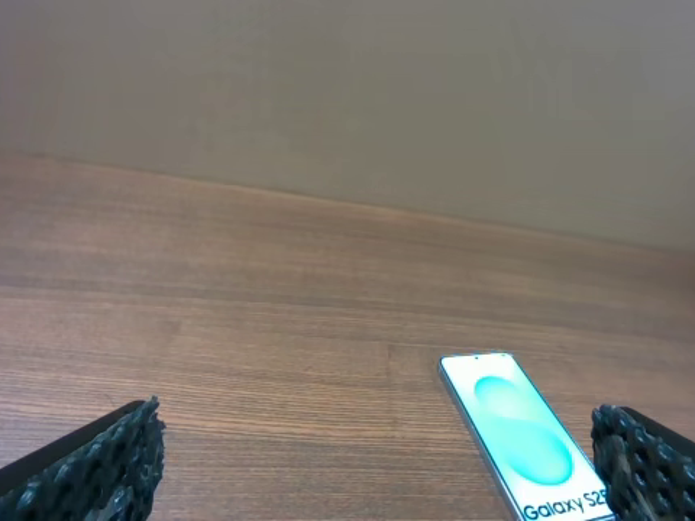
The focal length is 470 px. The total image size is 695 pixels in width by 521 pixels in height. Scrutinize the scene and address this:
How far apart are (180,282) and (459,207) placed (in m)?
0.38

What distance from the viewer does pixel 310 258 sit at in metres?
0.49

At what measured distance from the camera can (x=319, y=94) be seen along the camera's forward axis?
0.56m

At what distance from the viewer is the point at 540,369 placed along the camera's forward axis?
38.9cm

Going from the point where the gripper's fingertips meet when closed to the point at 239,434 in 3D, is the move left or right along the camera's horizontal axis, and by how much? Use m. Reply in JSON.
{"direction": "left", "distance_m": 0.073}

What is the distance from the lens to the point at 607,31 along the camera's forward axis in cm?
52.3

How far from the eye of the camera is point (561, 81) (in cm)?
55.3

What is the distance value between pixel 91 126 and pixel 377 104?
342 mm

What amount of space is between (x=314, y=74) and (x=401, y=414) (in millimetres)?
403

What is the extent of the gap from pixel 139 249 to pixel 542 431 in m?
0.38

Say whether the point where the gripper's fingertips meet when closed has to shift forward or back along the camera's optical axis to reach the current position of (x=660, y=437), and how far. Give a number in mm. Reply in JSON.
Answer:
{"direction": "back", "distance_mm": 19}

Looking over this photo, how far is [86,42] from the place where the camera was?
53.7 centimetres

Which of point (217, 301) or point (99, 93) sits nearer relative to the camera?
point (217, 301)

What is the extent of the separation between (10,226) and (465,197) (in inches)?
19.92

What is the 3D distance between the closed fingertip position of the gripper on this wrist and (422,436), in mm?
236

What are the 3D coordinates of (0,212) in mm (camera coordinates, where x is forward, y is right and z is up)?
(475, -331, 46)

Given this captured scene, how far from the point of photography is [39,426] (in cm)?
28.1

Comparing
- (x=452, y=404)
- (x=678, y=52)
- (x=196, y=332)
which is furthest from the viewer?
(x=678, y=52)

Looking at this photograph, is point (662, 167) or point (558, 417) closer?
point (558, 417)

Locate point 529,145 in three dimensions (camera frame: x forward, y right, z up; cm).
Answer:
(59.5, 23.8, 15.1)

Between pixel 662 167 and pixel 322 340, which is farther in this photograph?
pixel 662 167

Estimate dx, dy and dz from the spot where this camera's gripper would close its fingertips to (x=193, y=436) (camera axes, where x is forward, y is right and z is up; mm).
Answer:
(195, -99, -72)

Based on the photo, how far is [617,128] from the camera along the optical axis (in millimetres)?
582

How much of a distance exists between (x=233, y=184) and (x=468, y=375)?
399 millimetres

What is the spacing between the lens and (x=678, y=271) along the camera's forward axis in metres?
0.61

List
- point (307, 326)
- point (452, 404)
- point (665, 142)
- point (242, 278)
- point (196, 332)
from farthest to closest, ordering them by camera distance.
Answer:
point (665, 142) → point (242, 278) → point (307, 326) → point (196, 332) → point (452, 404)

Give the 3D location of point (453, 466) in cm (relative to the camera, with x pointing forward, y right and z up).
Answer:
(29.4, 6.8, -13.2)
